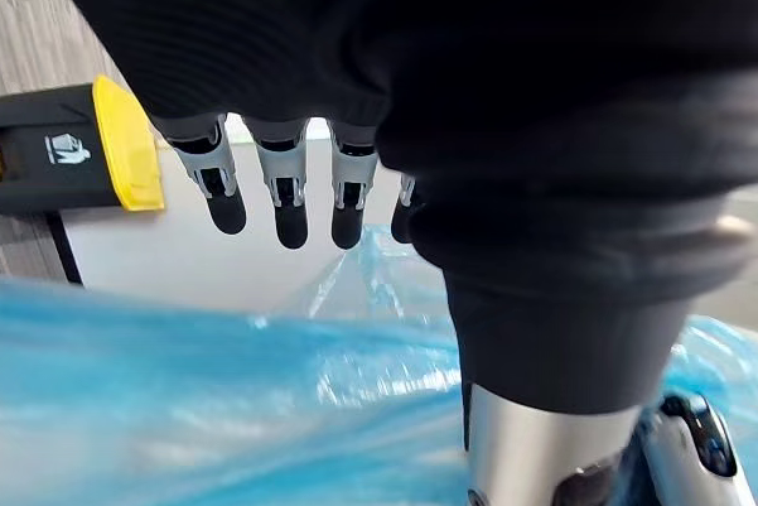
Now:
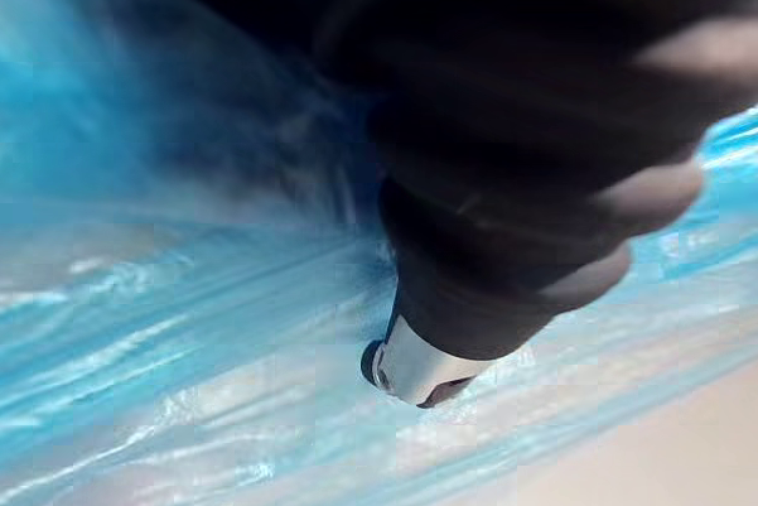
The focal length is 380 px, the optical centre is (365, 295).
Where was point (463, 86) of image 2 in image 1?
on the gripper
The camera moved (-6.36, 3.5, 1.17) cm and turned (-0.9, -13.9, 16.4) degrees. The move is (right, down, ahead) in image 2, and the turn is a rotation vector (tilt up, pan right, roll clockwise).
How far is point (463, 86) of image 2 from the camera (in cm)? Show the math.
In image 1: it moves with the camera, so can't triangulate
Depth by eye: about 5.8 cm
